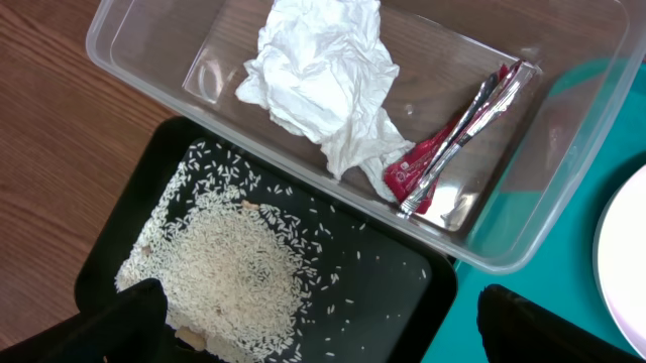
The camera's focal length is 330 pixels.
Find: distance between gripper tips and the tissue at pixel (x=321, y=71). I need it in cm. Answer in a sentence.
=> The distance separating the tissue at pixel (x=321, y=71) from the fingertips is 21.4 cm.
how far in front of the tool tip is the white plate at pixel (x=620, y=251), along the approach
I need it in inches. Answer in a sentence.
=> Moving straight along its axis, the tool tip reaches the level of the white plate at pixel (x=620, y=251) after 5.0 in.
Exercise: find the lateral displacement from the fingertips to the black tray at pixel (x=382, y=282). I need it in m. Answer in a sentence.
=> The left/right gap between the gripper fingers and the black tray at pixel (x=382, y=282) measures 0.050 m right.
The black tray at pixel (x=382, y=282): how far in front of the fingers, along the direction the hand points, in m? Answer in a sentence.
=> Looking down the gripper's axis, the fingertips are behind the black tray at pixel (x=382, y=282) by 0.143 m.
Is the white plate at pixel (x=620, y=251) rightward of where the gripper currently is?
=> Yes
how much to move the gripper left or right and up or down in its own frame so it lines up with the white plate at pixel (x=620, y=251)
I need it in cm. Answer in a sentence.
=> To center the white plate at pixel (x=620, y=251) on the tool axis, the gripper moves 22.4 cm right and 8.3 cm down.
